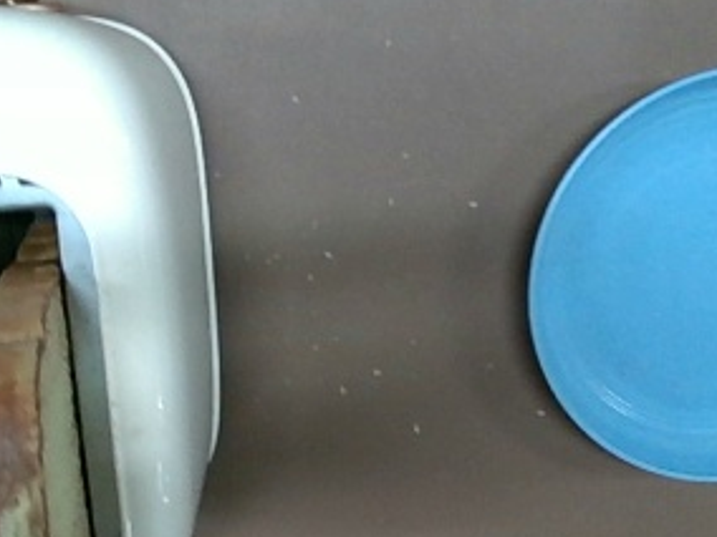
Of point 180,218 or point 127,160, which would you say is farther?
point 180,218

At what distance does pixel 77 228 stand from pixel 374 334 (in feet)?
0.683

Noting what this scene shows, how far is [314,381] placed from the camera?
0.484 m

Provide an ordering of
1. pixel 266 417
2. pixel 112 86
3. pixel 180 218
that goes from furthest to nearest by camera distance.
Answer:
pixel 266 417, pixel 180 218, pixel 112 86

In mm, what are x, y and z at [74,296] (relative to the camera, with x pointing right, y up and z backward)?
(-91, -9, -307)

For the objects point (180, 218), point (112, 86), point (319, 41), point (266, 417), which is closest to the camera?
point (112, 86)

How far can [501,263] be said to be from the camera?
1.578 feet

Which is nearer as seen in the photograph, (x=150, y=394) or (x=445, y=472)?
(x=150, y=394)

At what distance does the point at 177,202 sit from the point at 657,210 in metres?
0.240

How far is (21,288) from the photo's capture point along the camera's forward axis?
284 millimetres

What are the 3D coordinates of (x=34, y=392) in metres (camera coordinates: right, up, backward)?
(-0.083, -0.032, -0.244)

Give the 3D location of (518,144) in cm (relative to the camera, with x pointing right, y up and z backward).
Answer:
(7.5, 5.8, -47.1)

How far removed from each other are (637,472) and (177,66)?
30.5 cm

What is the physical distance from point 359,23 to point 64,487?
26.7 cm

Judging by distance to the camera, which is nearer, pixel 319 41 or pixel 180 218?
pixel 180 218

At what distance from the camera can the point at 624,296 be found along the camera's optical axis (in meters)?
0.481

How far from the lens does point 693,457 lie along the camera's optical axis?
0.491 metres

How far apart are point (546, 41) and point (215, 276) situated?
18.9 centimetres

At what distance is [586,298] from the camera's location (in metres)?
0.478

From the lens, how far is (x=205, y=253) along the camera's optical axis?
1.467ft

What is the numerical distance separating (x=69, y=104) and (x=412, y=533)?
0.303 m

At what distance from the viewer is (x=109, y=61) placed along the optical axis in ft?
1.010

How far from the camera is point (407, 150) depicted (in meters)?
0.467
